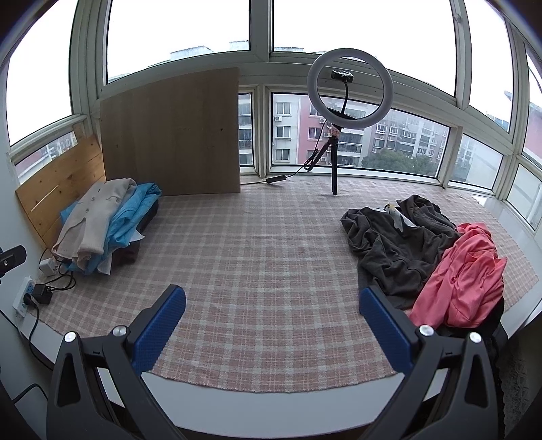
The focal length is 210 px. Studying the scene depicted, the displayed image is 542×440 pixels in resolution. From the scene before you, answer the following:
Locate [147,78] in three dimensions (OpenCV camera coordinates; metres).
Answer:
(-0.422, -0.504, 0.482)

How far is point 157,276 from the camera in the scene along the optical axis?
0.392 m

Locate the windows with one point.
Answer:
[355, 34]

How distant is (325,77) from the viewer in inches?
20.25

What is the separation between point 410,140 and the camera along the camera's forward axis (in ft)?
2.311

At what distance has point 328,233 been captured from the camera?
1.653ft

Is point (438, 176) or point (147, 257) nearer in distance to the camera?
point (147, 257)

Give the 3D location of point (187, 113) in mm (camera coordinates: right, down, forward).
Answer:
(-261, -350, 541)

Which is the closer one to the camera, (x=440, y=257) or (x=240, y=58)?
(x=440, y=257)

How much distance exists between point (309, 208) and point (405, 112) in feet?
1.958

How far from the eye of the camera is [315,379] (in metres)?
0.242

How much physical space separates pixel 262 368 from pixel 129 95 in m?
0.846

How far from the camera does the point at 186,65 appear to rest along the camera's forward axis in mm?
480

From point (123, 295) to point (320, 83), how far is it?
77.7cm

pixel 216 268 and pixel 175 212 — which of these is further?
pixel 175 212

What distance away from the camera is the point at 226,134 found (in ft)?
1.907

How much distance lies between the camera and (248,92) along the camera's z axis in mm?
591

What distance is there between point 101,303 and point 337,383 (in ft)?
1.583
